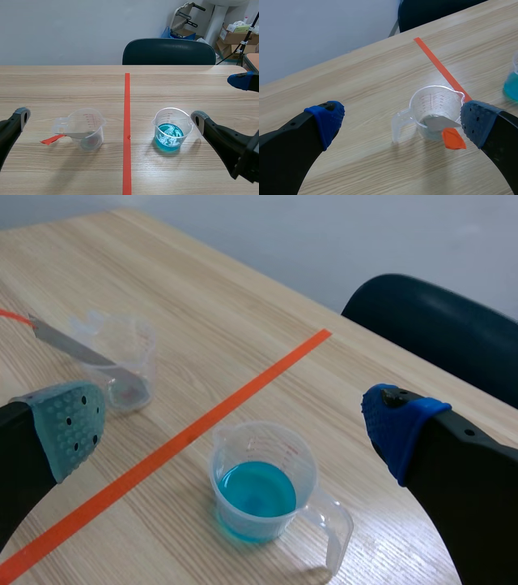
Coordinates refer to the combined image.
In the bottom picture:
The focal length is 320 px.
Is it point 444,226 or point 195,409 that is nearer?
point 195,409

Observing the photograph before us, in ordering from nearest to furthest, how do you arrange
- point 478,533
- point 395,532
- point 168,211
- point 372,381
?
point 478,533 → point 395,532 → point 372,381 → point 168,211

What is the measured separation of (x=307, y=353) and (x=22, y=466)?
0.462 metres

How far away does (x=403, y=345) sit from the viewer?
0.581m

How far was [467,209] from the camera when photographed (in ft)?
2.920

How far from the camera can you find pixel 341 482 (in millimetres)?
364

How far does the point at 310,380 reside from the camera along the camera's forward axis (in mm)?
473

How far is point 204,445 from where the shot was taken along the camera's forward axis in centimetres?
37.3

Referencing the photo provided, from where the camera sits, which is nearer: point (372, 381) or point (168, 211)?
point (372, 381)

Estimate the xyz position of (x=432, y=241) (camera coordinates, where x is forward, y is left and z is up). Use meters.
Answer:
(0.983, -0.531, 0.459)

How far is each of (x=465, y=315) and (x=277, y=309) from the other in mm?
322

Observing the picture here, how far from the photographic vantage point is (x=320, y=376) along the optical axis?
0.481 metres

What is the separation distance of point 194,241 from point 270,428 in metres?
0.610

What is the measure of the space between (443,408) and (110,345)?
15.80 inches

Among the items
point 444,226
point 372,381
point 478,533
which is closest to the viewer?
point 478,533

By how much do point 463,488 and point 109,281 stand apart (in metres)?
0.648

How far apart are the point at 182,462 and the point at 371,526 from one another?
0.215 metres

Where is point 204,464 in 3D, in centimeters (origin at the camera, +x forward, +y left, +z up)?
(35.6, 6.6, -8.6)

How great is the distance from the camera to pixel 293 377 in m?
0.472

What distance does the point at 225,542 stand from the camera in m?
0.303

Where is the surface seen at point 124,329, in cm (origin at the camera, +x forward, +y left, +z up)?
(38.4, 17.0, 7.2)

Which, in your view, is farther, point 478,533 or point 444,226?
point 444,226

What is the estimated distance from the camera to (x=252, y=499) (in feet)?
1.030
